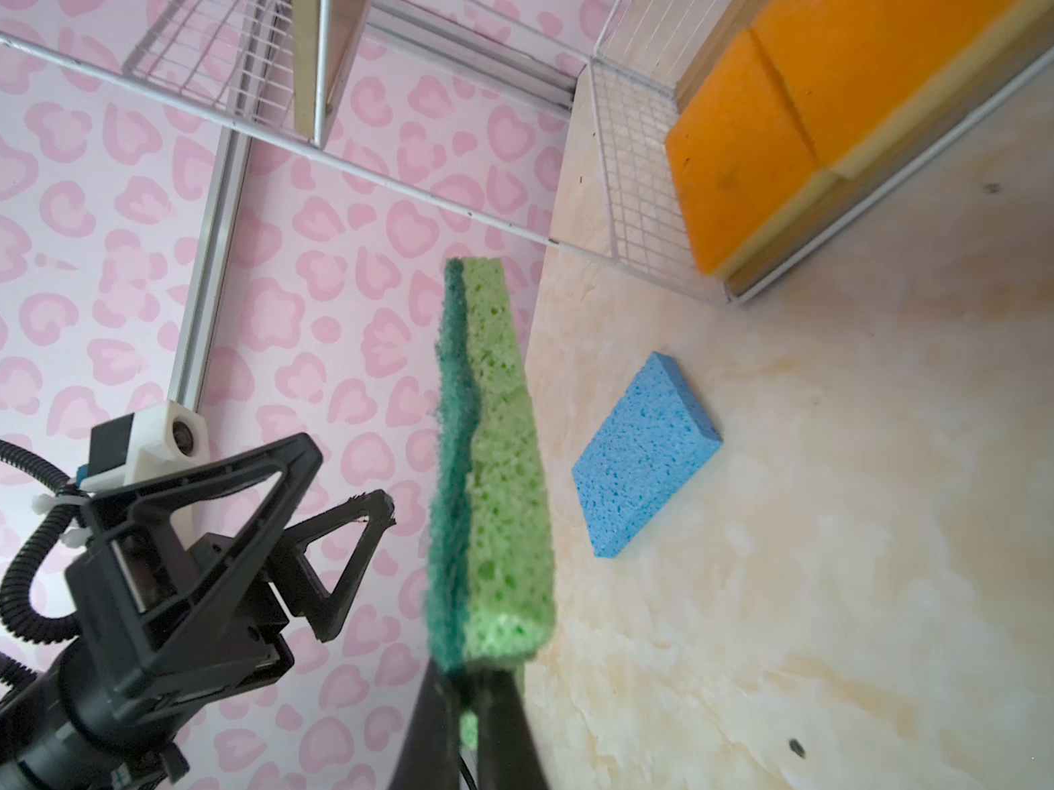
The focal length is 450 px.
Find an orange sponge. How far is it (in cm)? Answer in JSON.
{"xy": [751, 177], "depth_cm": 22.9}
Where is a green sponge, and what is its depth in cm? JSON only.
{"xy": [478, 627], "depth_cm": 7.4}
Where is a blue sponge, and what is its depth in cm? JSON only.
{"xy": [657, 440], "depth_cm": 28.3}
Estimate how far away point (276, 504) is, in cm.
16.9
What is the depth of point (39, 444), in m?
0.522
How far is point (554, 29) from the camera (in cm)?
55.9
